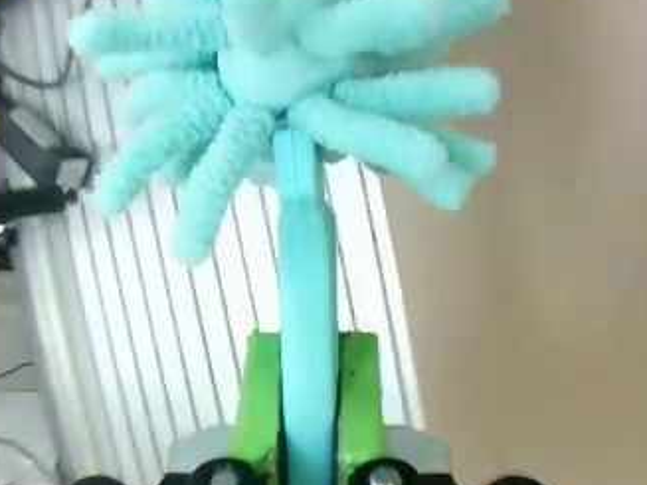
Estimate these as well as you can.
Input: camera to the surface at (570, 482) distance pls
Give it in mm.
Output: 332 millimeters
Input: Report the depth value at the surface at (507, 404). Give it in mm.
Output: 343 millimeters
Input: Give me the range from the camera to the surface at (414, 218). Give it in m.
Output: 0.352 meters
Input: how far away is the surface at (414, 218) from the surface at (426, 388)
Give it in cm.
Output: 8.9 centimeters
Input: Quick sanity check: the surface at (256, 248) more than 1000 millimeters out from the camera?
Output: no
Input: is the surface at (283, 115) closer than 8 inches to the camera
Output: yes
